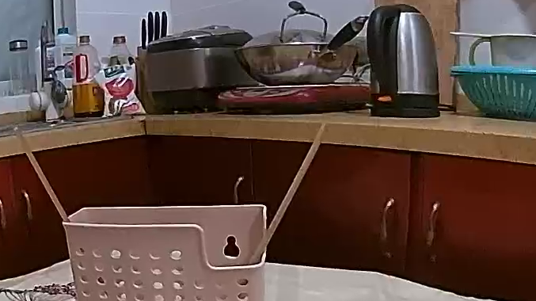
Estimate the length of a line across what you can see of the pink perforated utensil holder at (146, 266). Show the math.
Actual size ≈ 17.8 cm
Opposite edges: (75, 287), (262, 284)
Size in pixels = √((262 - 75)² + (287 - 284)²) = 187 px
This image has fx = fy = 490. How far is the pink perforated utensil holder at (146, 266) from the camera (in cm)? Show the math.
Depth = focal length · actual size / size in pixels = 490 · 17.8 / 187 = 46.6 cm
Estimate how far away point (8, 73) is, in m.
1.63
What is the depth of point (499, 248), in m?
0.66
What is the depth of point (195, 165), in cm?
113.0
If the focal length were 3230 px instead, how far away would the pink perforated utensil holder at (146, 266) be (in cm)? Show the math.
Depth = focal length · actual size / size in pixels = 3230 · 17.8 / 187 = 307.5 cm
